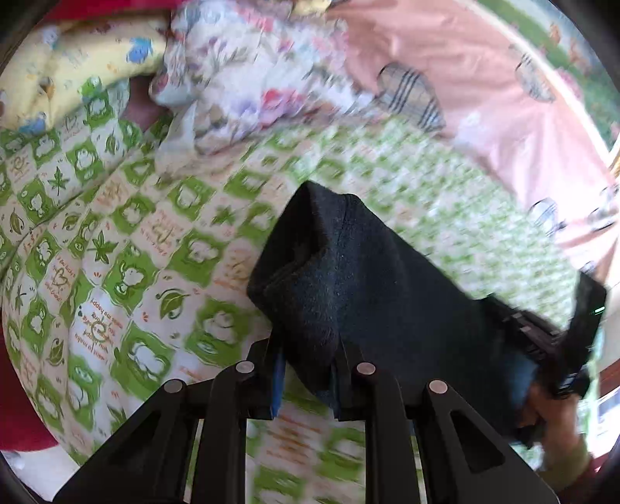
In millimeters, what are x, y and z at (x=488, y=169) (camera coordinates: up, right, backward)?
(226, 455, -431)

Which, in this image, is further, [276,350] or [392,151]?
[392,151]

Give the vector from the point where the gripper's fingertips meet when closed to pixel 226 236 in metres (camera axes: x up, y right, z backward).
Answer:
(0.054, -0.064, -0.057)

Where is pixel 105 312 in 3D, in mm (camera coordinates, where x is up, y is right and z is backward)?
(-37, -140, -121)

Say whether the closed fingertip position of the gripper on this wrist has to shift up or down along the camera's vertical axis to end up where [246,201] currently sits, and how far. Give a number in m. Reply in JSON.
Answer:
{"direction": "up", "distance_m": 0.089}

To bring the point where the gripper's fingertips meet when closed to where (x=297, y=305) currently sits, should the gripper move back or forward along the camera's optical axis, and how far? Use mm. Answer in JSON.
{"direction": "back", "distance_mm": 37}

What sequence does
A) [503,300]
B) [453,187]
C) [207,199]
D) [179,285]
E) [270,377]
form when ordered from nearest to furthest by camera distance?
[270,377], [179,285], [207,199], [503,300], [453,187]

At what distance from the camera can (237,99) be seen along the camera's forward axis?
21.2 cm

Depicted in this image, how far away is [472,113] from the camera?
0.37 m

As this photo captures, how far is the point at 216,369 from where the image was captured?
0.446 ft

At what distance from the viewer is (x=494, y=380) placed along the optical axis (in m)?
0.16

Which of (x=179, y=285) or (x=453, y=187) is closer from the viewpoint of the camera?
(x=179, y=285)

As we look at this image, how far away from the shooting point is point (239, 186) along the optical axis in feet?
0.74

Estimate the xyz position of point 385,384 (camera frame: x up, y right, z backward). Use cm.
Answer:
(-4.0, 2.6, -6.6)

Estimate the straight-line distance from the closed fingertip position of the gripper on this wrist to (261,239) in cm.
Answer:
8.7

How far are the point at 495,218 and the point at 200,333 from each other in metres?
0.57

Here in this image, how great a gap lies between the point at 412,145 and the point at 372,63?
239 mm

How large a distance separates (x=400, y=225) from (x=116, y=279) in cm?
30.9

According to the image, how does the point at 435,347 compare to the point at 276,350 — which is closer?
the point at 276,350

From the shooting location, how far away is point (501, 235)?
38.6 centimetres

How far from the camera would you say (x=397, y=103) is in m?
0.44

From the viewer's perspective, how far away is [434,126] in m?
0.43

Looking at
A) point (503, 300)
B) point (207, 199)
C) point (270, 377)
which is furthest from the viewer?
point (503, 300)

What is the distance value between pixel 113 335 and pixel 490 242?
558 mm

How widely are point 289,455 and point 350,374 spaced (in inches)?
4.05

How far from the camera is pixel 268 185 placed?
0.729 ft

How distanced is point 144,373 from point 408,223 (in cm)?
32.4
